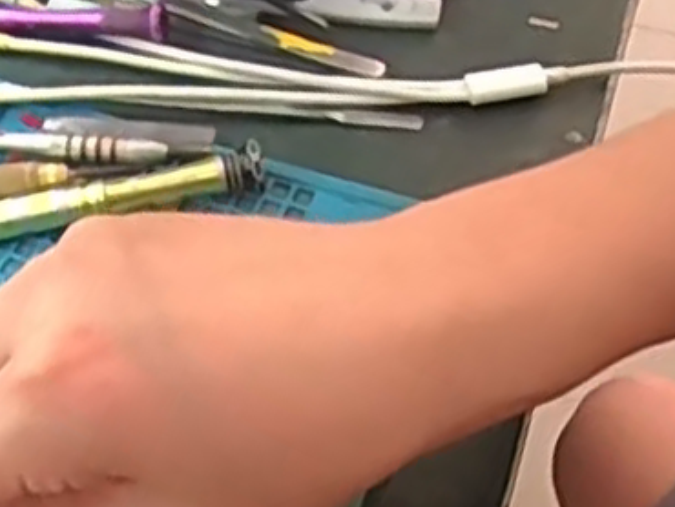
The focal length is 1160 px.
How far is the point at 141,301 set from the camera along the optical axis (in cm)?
22.8

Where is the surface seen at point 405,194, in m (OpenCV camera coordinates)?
(0.021, -0.019, 0.365)

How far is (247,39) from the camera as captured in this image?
400mm

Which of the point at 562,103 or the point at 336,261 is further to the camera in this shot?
the point at 562,103

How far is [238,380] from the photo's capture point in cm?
22.6

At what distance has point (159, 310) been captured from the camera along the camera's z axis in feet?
0.75

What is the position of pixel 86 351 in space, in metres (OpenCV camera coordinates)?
(-0.047, 0.018, 0.218)

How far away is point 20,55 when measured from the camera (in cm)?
40.0

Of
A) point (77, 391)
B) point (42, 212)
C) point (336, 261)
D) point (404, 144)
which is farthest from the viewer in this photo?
point (404, 144)

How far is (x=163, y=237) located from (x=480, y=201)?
0.07m

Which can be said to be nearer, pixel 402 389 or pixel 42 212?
pixel 402 389

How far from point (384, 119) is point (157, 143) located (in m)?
0.08

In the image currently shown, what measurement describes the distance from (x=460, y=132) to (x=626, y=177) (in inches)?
4.86

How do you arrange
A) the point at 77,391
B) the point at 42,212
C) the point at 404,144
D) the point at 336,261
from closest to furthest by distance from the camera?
1. the point at 77,391
2. the point at 336,261
3. the point at 42,212
4. the point at 404,144

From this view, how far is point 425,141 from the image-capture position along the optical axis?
15.00 inches

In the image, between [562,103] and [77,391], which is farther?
[562,103]

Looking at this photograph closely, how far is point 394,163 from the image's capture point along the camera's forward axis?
14.82 inches

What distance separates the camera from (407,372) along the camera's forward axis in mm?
235

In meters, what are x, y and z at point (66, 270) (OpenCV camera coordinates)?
(-0.054, 0.003, 0.232)

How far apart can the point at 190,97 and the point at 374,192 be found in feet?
0.24

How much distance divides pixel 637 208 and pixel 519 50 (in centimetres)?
16.0

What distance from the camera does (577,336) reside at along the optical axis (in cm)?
24.7

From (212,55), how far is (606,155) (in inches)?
6.63
